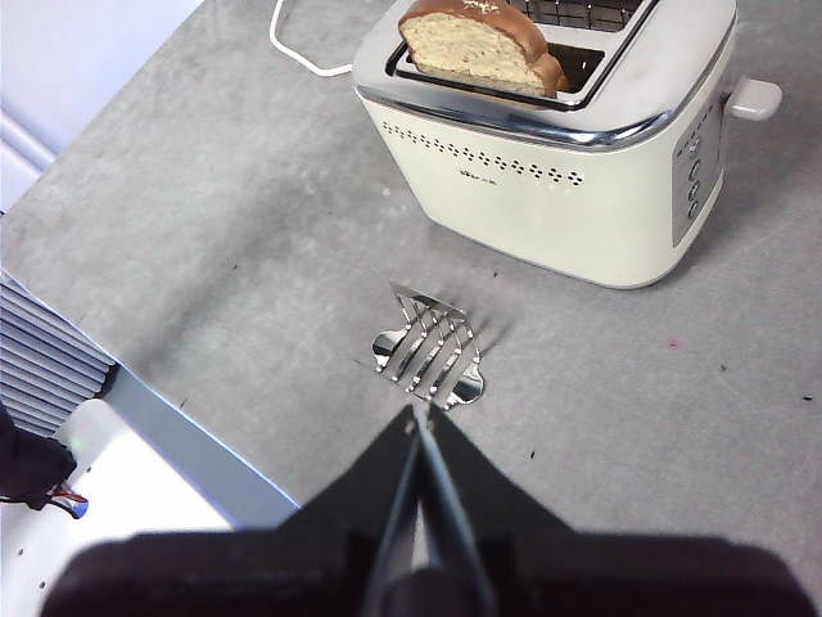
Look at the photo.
Query: Does the toaster at pixel x=565, y=156 appear on the right-hand side relative to the gripper?
Result: Yep.
Query: Report the horizontal and vertical correction that brings the gripper in line with the bread at pixel x=479, y=44. Use mm. Roughly is fine.
Result: 35 mm to the right, 93 mm up.
Query: Relative to the gripper, is the button at pixel x=757, y=98 on the left?
Result: Nope.
Query: How far should the end effector advance along its axis to be level with the rack at pixel x=430, y=345, in mm? Roughly is fine.
Result: ~352 mm.
